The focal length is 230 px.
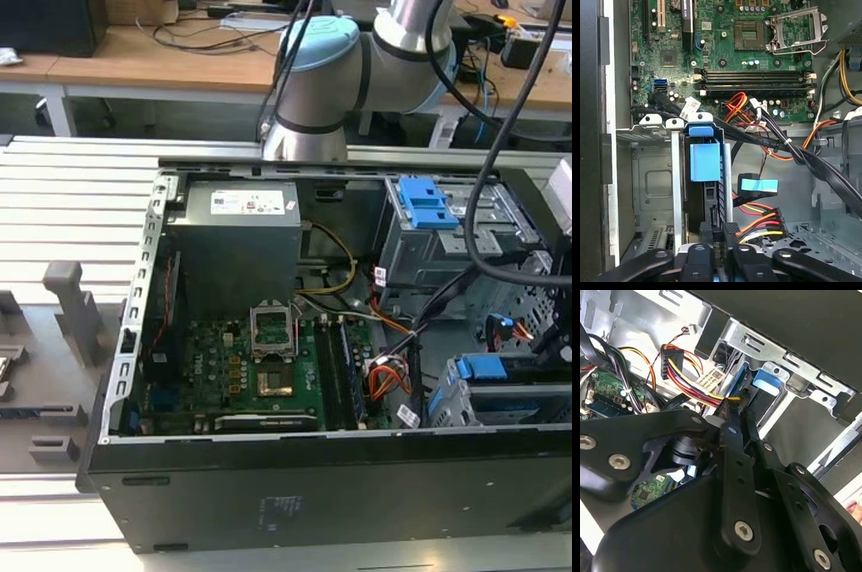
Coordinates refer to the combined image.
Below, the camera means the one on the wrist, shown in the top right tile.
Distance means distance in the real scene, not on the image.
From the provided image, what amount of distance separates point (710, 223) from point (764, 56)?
0.243 metres

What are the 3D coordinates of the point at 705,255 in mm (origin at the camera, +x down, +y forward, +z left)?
(52, 105, 7)

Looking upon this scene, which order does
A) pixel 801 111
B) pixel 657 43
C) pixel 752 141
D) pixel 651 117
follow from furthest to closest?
pixel 801 111, pixel 657 43, pixel 752 141, pixel 651 117

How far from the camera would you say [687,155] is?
16.5 centimetres

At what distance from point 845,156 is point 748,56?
6.82 inches

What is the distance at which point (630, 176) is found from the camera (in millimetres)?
286

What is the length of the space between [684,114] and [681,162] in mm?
79

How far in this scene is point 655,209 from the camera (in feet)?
0.988

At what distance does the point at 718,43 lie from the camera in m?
0.312

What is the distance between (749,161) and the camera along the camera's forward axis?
328 millimetres

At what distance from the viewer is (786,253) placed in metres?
0.110

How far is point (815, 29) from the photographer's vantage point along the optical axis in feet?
1.015

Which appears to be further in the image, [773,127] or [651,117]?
[773,127]

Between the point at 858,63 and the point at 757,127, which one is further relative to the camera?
the point at 858,63

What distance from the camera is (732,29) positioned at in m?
0.316

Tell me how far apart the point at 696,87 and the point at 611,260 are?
0.217 meters

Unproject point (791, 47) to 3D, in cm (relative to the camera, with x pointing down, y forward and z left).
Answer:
(-12.3, 31.4, -9.2)

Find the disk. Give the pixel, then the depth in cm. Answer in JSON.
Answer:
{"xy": [704, 162], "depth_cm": 16.1}
